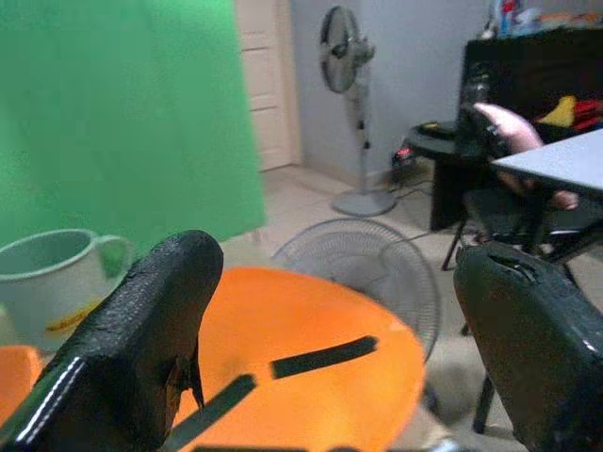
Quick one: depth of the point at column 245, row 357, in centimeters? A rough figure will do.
Approximately 30 cm.
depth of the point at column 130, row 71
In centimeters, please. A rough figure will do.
The point at column 130, row 71 sits about 37 cm away.
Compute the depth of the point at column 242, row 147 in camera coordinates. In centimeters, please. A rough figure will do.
Around 46 cm.
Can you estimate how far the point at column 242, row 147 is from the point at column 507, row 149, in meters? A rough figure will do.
I get 0.87 m.
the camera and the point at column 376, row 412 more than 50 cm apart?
no
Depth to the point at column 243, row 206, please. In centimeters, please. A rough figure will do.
48 cm from the camera.
